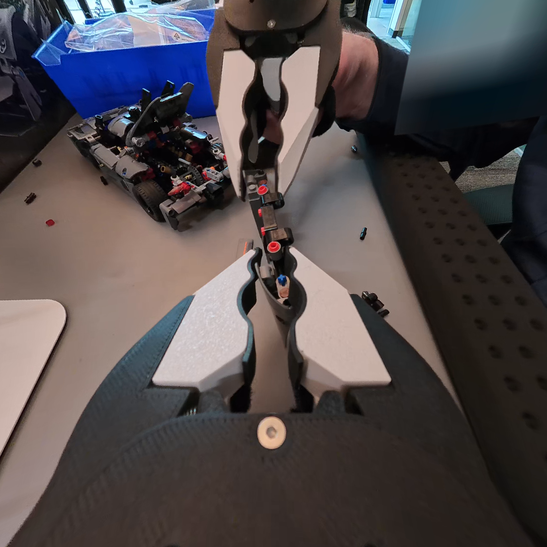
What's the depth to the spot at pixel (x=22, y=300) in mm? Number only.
220
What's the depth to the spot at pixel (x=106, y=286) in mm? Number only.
231
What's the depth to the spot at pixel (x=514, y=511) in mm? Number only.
134
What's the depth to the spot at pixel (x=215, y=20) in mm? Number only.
166
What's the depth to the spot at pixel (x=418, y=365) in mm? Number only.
67
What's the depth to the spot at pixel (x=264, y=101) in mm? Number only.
189
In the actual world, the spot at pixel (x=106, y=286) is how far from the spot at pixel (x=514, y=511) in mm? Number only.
347
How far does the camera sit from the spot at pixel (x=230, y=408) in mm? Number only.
172
